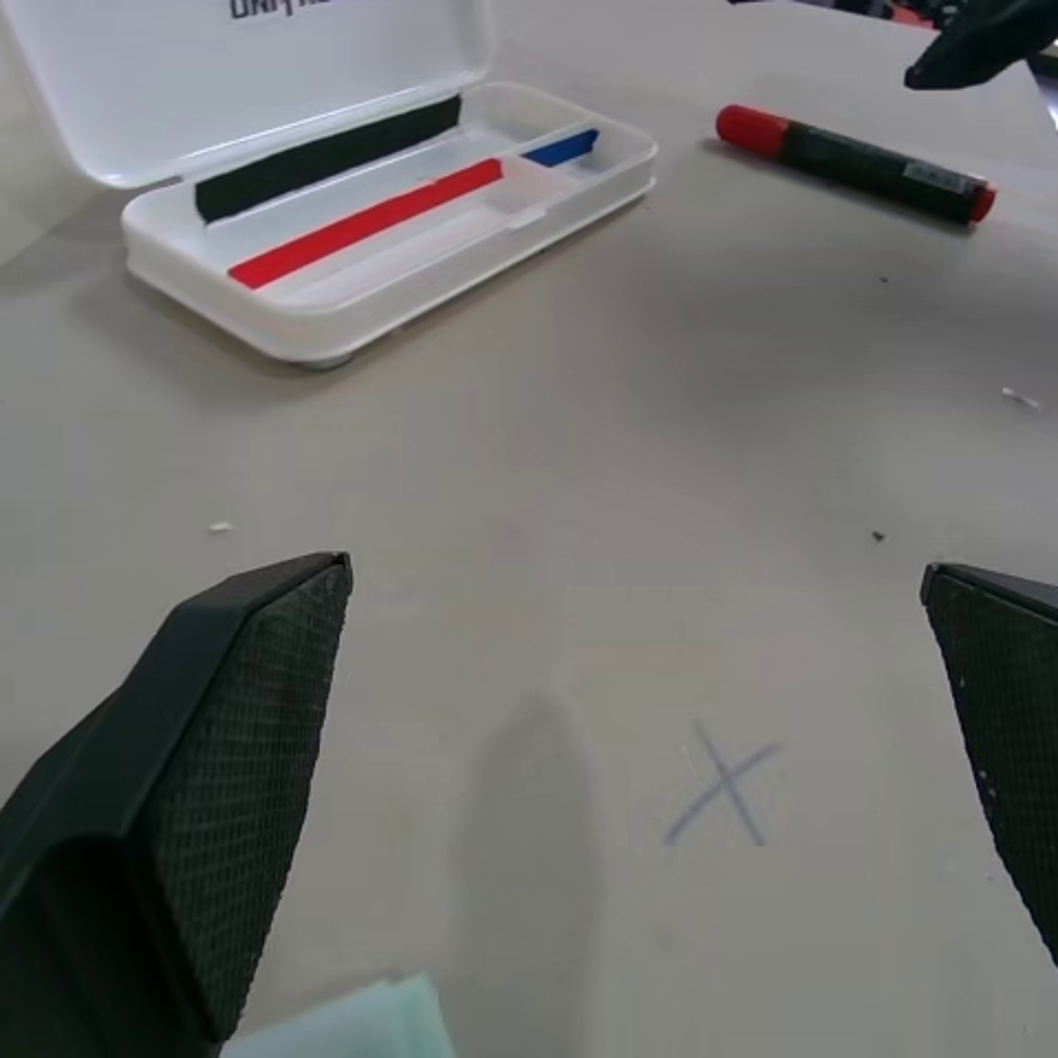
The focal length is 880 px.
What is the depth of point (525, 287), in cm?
31.2
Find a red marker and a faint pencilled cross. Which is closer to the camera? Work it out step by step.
Red marker: pixel (854, 159), depth ≈ 40.3 cm
Faint pencilled cross: pixel (726, 779), depth ≈ 18.4 cm
Comparison: 18.4 < 40.3
Closer: faint pencilled cross
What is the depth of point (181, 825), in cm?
6.2
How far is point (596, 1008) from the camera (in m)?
0.151
